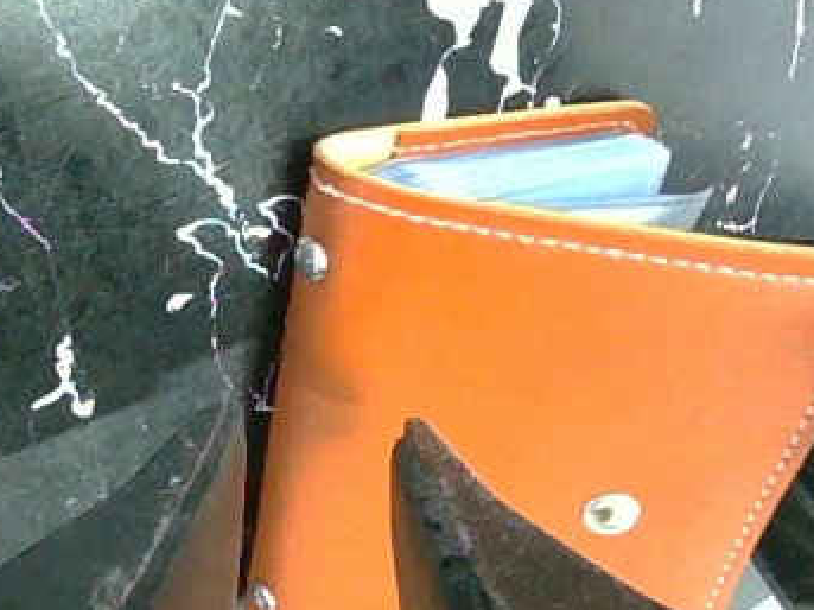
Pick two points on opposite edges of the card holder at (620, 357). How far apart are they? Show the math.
True size ≈ 8.1 cm
Opposite edges: (282, 361), (807, 445)
Size in pixels = √((807 - 282)² + (445 - 361)²) = 532 px
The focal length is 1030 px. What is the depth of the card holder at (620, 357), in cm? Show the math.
Distance = focal length · true size / size in pixels = 1030 · 8.1 / 532 = 15.7 cm
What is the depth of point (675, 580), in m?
0.174
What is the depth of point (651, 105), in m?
0.190
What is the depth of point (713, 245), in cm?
13.7
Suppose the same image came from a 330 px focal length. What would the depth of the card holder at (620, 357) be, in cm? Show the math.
Distance = focal length · true size / size in pixels = 330 · 8.1 / 532 = 5.0 cm
